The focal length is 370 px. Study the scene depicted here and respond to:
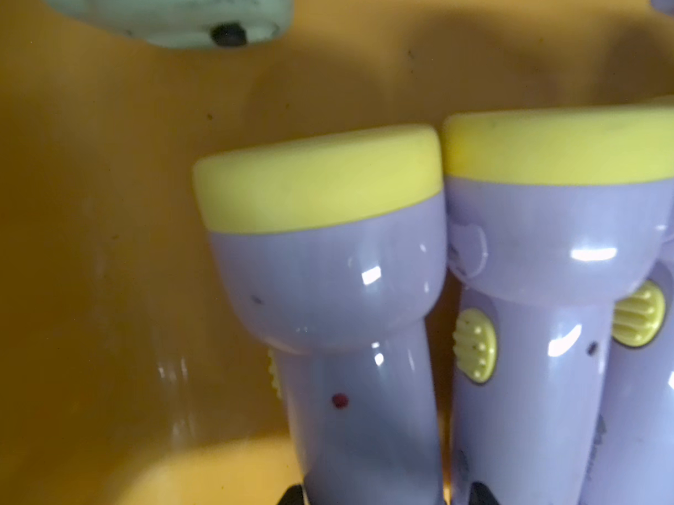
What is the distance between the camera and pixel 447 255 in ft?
0.246

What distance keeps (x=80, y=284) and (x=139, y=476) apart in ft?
0.172

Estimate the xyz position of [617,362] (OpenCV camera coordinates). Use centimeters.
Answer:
(7.4, 2.7, 8.7)

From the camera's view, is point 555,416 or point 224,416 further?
point 224,416

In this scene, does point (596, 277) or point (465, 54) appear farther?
point (465, 54)

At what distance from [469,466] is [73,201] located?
0.359ft

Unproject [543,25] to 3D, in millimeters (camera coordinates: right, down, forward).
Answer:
(52, -53, 91)

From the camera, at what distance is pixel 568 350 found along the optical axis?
70 mm

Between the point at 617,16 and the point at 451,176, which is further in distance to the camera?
the point at 617,16

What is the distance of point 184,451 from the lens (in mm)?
109

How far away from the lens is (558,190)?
5.8 centimetres

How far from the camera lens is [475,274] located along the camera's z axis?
0.070 meters

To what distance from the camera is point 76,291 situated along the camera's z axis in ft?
0.313

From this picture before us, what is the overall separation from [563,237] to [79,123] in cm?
9.9

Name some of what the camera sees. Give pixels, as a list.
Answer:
- outermost lilac flashlight [327,269]

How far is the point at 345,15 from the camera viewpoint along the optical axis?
0.088 meters

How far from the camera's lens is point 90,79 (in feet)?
0.285

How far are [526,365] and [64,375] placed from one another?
0.108 meters
